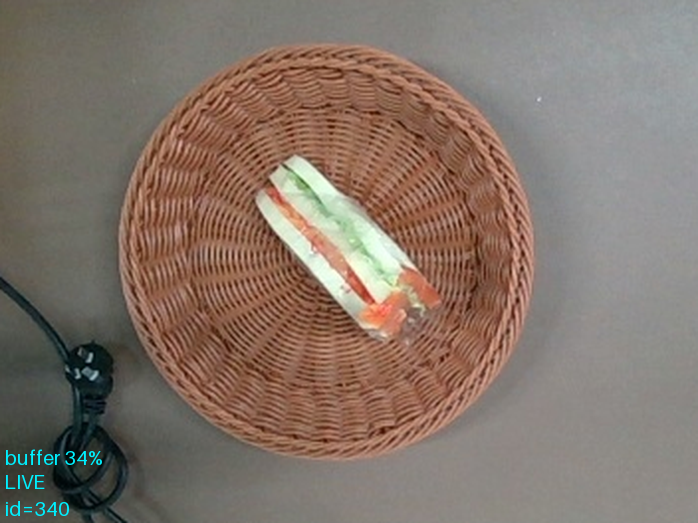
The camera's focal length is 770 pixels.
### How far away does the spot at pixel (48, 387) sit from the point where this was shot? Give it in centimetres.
The spot at pixel (48, 387) sits about 63.8 centimeters away.

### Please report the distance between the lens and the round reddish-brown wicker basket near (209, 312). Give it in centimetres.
Somewhere near 60.2 centimeters.

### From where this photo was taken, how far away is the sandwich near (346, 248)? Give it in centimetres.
Its depth is about 50.1 centimeters.

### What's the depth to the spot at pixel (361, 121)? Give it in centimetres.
I'd say 57.3 centimeters.

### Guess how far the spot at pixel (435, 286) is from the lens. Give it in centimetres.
57.9 centimeters or so.

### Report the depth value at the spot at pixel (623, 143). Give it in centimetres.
Approximately 57.0 centimeters.

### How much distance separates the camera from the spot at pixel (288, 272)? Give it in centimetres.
Depth: 59.3 centimeters.

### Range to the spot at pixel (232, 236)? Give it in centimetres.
It's about 59.4 centimeters away.

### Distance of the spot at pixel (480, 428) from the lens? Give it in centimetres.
It's about 60.7 centimeters away.

